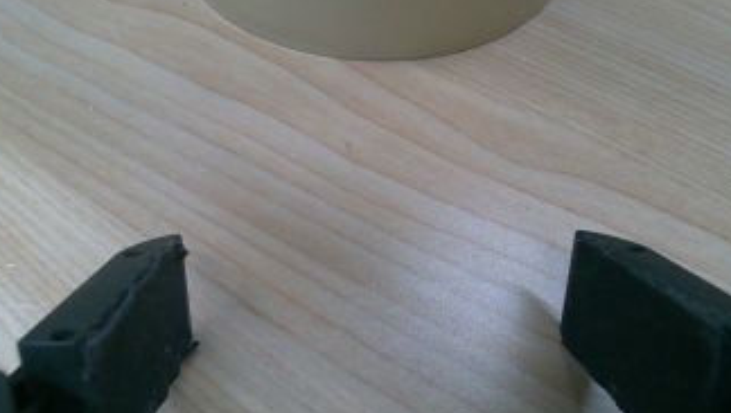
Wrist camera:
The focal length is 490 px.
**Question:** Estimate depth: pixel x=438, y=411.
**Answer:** Approximately 94 mm.

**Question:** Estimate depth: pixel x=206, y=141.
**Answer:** Approximately 125 mm.

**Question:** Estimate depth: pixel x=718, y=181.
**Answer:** Approximately 126 mm.

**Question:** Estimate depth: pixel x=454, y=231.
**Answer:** Approximately 115 mm.

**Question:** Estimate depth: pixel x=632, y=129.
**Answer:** Approximately 133 mm.

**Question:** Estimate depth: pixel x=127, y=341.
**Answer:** Approximately 59 mm.

